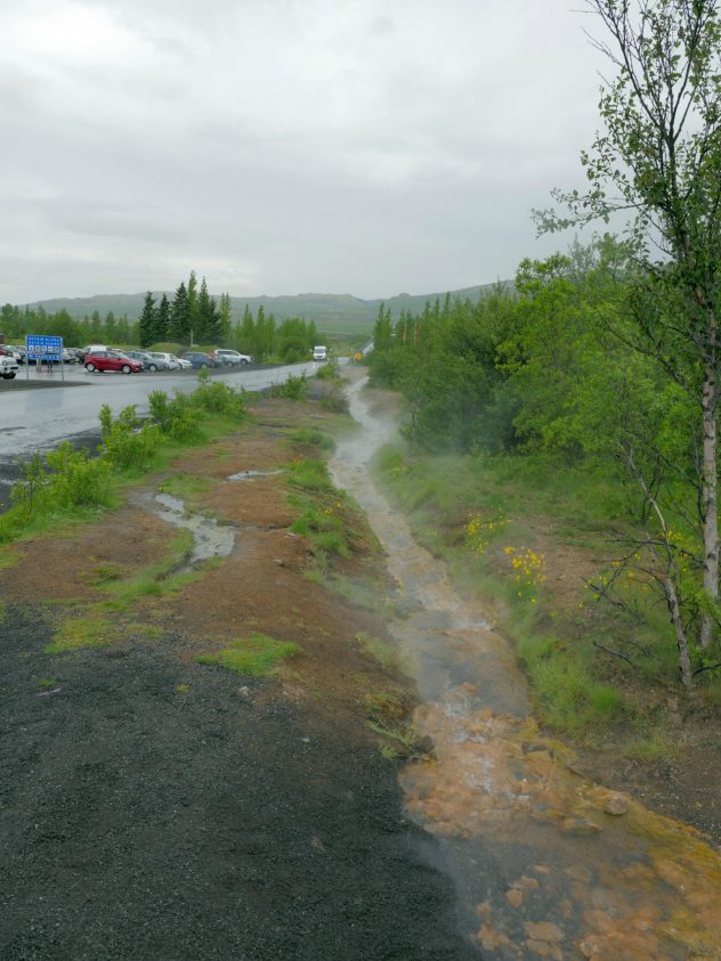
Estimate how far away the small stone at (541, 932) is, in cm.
523.8
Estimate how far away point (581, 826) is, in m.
6.453
